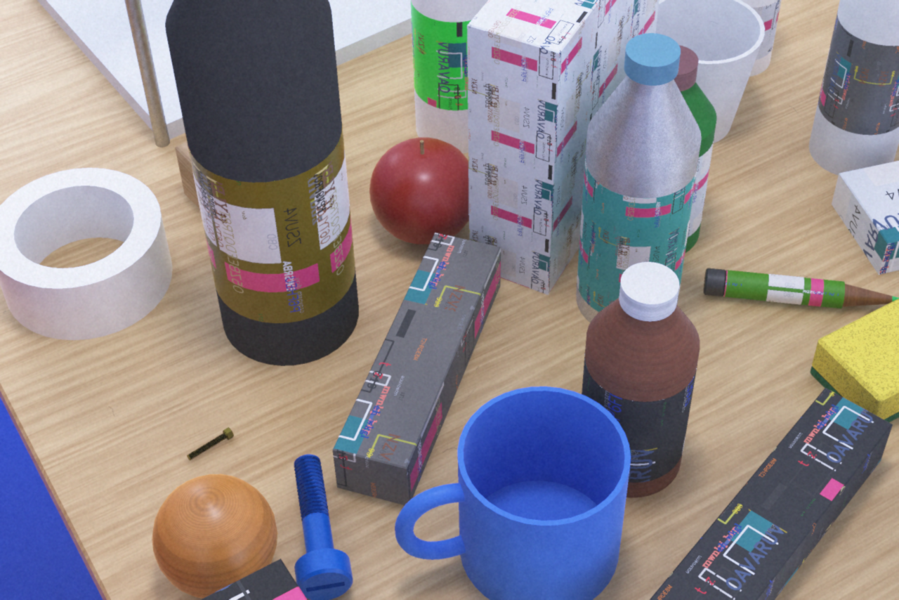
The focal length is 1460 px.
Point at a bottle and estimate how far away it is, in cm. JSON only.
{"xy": [637, 175], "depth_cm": 82.4}
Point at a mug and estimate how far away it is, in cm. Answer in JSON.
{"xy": [534, 478], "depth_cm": 84.2}
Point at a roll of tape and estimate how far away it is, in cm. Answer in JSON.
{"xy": [93, 287], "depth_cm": 89.8}
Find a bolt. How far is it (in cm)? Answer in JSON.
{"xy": [321, 556], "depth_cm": 78.0}
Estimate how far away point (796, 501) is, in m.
0.792
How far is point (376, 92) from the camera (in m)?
1.093
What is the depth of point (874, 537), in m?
0.818
